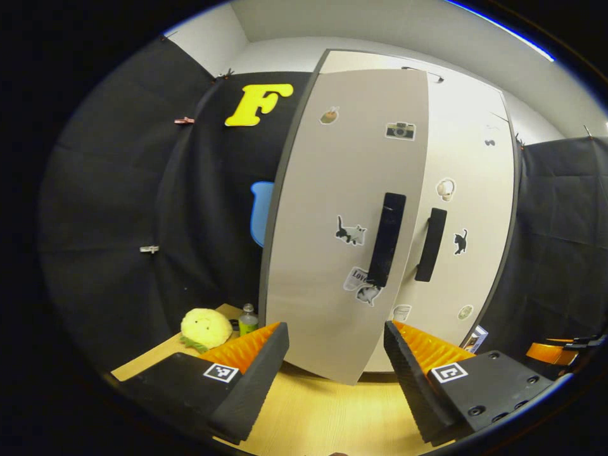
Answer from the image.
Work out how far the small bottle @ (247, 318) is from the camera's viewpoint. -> Depth: 57.5 cm.
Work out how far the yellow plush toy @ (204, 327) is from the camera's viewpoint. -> Depth: 52.4 cm.
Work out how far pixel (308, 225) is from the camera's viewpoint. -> Depth: 33.5 cm.
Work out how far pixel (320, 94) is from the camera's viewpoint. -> Depth: 33.5 cm.
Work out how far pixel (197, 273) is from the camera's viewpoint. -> Depth: 86.5 cm.
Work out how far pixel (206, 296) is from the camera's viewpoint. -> Depth: 88.3 cm.
